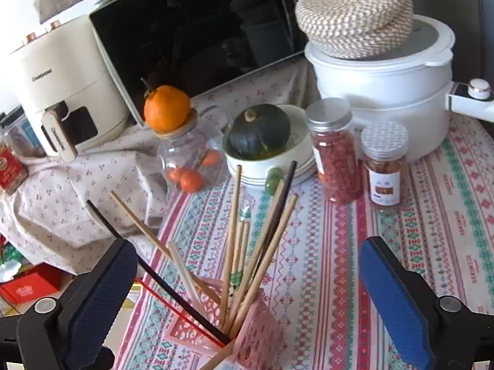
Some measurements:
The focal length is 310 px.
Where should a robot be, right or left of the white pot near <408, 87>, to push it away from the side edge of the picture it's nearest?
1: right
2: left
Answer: 1: right
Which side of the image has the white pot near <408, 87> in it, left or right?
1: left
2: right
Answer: 2: right
